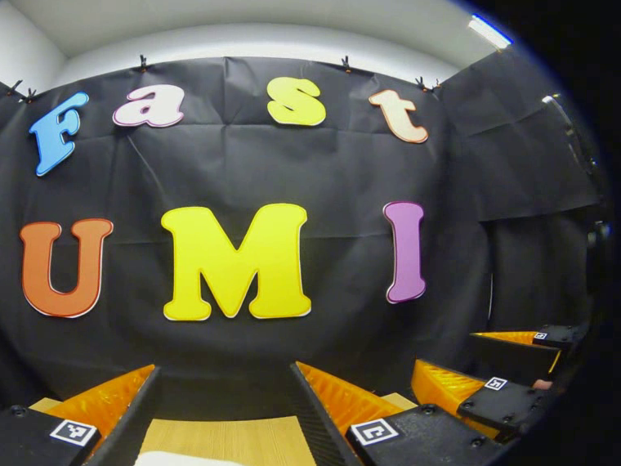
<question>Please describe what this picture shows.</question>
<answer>A wide-angle view shows colorful letters spelling "Fast UMI" on a black cloth backdrop, with orange and black gripper fingers in front of a light wooden surface.</answer>
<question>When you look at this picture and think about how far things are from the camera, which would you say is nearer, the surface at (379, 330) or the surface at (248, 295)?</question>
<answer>the surface at (248, 295)</answer>
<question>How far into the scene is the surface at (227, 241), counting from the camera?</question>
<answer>around 20.7 in</answer>
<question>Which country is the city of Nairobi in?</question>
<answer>Nairobi is in Kenya.</answer>
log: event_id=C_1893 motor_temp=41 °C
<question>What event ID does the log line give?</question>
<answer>C_1893</answer>
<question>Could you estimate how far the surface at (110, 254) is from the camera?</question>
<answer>around 17.7 in</answer>
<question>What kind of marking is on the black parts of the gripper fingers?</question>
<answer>They have square black-and-white markers on them.</answer>
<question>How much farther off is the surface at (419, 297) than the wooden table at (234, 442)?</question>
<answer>around 11.1 in</answer>
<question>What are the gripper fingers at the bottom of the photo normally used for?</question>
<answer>They are used to grasp and hold objects.</answer>
